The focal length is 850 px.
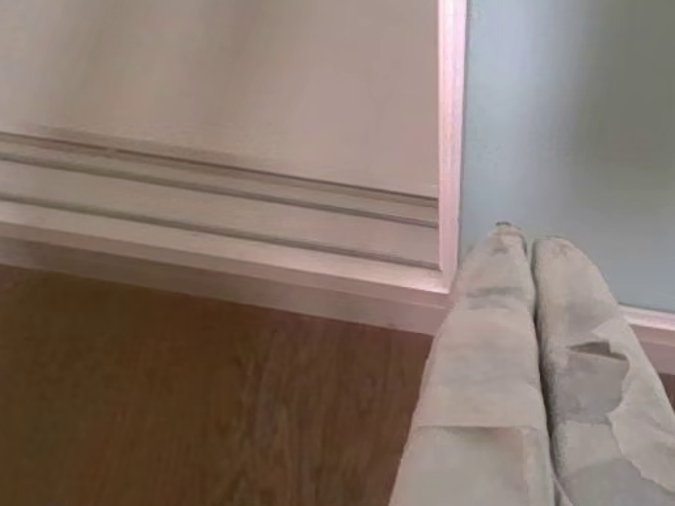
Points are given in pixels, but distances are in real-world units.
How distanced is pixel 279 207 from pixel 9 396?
11.31 inches

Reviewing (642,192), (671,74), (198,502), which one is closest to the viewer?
(671,74)

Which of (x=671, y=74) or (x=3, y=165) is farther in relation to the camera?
(x=3, y=165)

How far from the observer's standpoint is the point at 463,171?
1.875 ft

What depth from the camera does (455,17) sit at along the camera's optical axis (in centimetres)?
45.2

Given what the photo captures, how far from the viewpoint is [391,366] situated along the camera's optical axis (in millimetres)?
753

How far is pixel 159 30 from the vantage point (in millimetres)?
863

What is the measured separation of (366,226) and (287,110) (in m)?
0.143

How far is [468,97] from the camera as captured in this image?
508 mm

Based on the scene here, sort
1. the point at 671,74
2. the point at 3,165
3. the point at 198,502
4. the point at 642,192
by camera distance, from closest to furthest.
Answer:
the point at 671,74 → the point at 642,192 → the point at 198,502 → the point at 3,165

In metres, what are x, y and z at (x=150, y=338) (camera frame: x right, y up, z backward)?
(-0.167, -0.078, -0.788)

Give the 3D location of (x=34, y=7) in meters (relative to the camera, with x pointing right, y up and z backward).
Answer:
(-0.294, 0.240, -0.890)

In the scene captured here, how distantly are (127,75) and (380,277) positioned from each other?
32.1cm

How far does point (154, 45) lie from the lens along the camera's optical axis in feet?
2.804

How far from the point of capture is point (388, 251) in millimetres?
731

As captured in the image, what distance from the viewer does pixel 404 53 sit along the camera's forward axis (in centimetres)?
82.6

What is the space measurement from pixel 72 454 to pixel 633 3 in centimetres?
57.5

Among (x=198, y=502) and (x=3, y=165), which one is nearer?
(x=198, y=502)

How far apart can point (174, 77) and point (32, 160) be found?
0.489ft

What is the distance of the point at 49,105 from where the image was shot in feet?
2.734

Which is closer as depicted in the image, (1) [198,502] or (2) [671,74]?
(2) [671,74]

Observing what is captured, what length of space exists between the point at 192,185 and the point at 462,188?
0.939 ft

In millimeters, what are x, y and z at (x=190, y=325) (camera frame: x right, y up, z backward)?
(-131, -67, -790)
